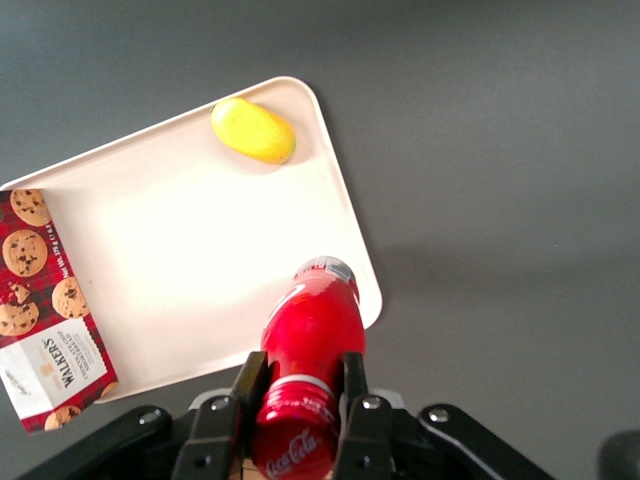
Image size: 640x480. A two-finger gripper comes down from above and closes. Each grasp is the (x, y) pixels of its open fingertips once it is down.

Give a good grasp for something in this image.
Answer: [[242, 164], [270, 100]]

